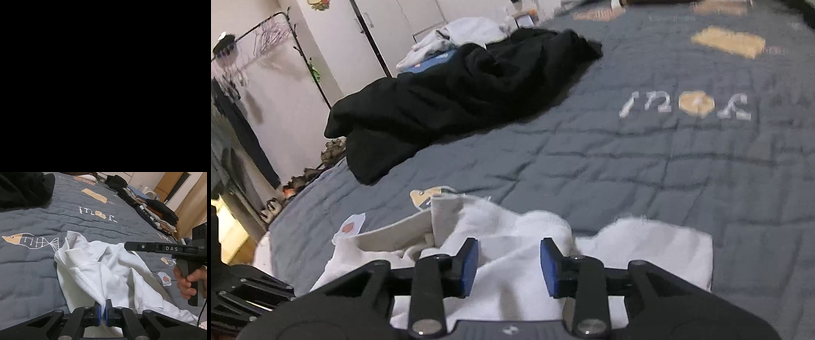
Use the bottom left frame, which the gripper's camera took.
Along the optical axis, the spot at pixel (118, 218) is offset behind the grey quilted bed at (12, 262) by 47.1 cm.
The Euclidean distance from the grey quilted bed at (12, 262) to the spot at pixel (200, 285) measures 37.2 cm.
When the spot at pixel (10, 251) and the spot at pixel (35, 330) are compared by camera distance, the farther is the spot at pixel (10, 251).
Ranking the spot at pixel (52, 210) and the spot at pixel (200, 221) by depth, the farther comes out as the spot at pixel (200, 221).
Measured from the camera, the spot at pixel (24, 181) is 27.2 cm away.
